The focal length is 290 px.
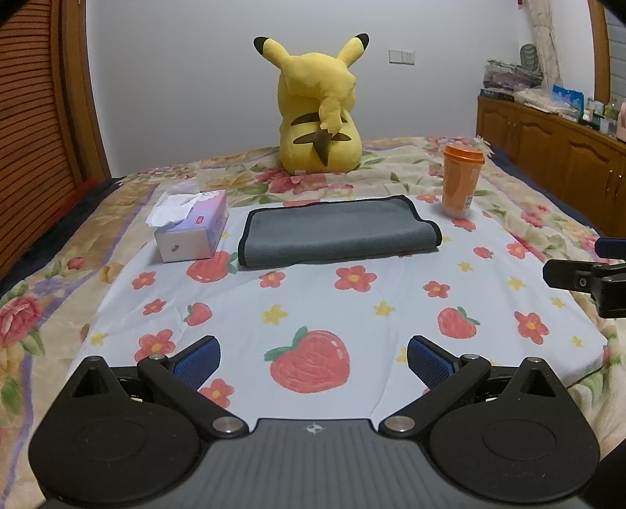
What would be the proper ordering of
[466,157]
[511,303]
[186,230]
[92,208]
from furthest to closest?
[92,208] → [466,157] → [186,230] → [511,303]

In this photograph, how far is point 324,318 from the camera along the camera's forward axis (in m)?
0.323

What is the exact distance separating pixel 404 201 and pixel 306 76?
41.0 cm

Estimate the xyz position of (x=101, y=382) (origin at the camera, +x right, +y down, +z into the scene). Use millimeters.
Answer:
(-70, 36, 71)

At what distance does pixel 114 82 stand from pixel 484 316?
2.150 m

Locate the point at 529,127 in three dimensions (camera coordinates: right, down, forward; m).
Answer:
(1.199, -0.811, 1.160)

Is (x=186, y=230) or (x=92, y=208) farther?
(x=92, y=208)

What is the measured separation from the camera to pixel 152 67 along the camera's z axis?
1.231 meters

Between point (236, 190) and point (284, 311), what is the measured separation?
486 millimetres

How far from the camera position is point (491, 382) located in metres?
0.084

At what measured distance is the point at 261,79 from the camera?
55.84 inches

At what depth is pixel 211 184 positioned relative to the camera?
2.602ft

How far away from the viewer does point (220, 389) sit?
0.249 m

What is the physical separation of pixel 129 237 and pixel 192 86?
1.374 meters

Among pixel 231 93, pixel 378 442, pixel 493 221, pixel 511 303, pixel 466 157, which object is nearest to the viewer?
pixel 378 442

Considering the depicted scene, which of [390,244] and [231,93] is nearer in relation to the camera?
[390,244]

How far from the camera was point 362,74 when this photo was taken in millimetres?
1457

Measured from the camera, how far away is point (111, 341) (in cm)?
28.5

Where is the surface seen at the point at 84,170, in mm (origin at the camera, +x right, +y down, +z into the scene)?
(-766, -330, 688)

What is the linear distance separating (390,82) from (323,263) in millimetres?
1656

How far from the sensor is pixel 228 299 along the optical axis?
1.162 feet

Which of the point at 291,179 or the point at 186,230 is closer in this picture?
the point at 186,230

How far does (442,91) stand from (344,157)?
1.405m
